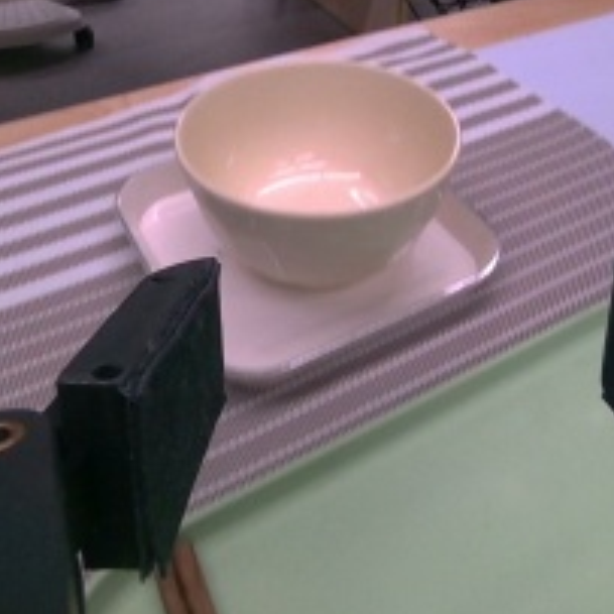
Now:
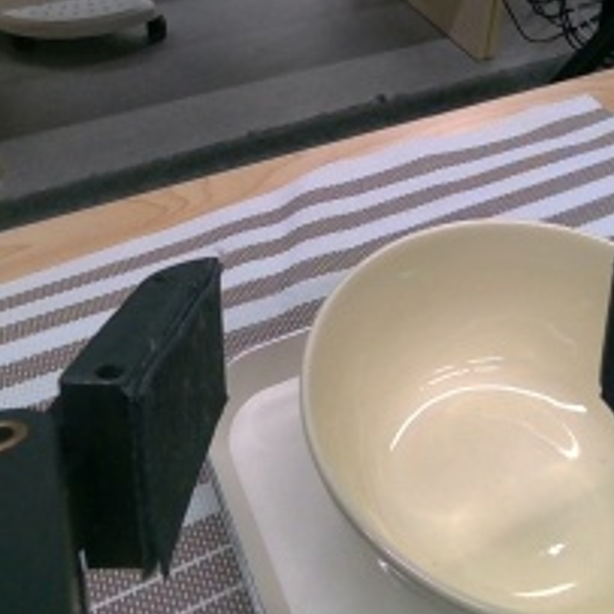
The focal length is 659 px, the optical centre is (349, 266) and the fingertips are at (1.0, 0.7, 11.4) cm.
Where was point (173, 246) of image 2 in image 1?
[98, 129]
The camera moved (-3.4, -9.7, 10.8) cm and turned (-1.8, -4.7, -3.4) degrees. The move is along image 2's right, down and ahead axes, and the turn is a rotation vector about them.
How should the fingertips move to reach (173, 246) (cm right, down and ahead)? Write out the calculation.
In image 1: (98, 129)
Lens distortion: small
With the camera's turn undone = (98, 129) rotated by (1.8, 4.7, 3.4) degrees = (165, 98)
Shift in y = 98 - 246 = -148 px
Pixels from centre = 98 - 266 = -168 px
Depth = (focal length * move down - pixels from centre * move ahead) / shift = (659 * (-9.7) - (-168) * 10.8) / (-148) = (-6392.3 - (-1814.4)) / (-148) = -4577.9 / (-148) = 30.9 cm
Right of the camera = (x - centre x) * depth / focal length = (173 - 349) * 30.9 / 659 = -8.3 cm
Down from the camera = (y - centre y) * depth / focal length = (246 - 266) * 30.9 / 659 = -0.9 cm
Offset = (right, down, depth) - fingertips = (-8.3, -0.9, 30.9) - (1.0, 0.7, 11.4) = (-9.3, -1.6, 19.5) cm
Would closing now pinch that exact spot? no
